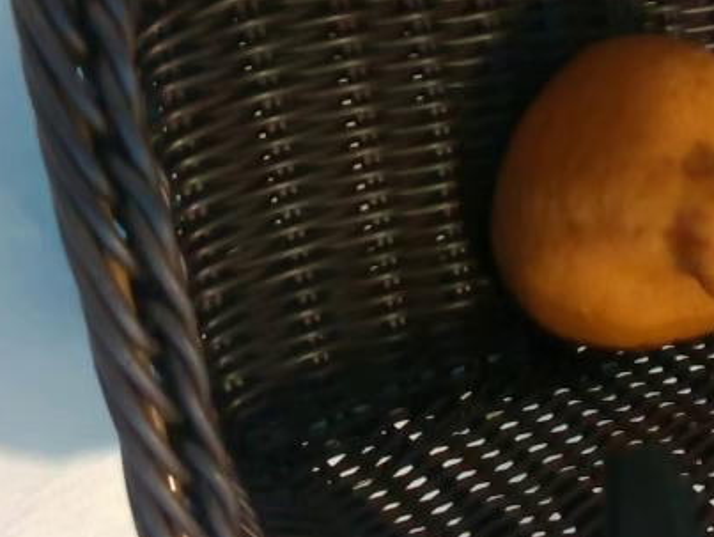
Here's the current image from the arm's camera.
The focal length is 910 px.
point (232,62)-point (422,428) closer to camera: Point (232,62)
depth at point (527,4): 0.16 m
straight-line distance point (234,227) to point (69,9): 0.06 m
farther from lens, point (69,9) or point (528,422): Point (528,422)
